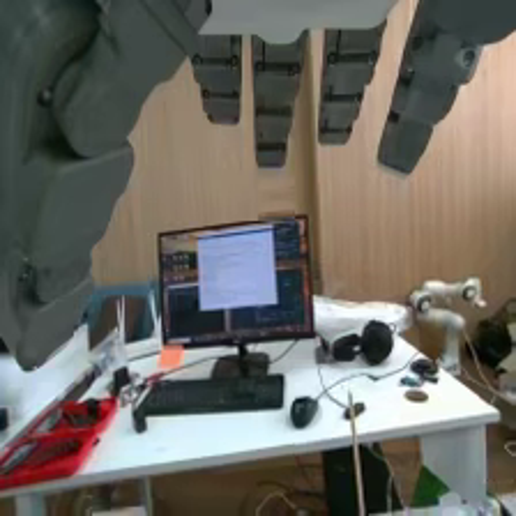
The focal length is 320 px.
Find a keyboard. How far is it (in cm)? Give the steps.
Location: (213, 395)
Endpoints: (145, 399), (285, 391)
Span in the image = √((285 − 145)² + (399 − 391)²) = 140 px
Actual span ≈ 43.1 cm
Depth = focal length × actual span / span in the image = 320 × 43.1 / 140 = 98.5 cm
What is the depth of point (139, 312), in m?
2.36
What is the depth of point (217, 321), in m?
1.11
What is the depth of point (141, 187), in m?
2.77
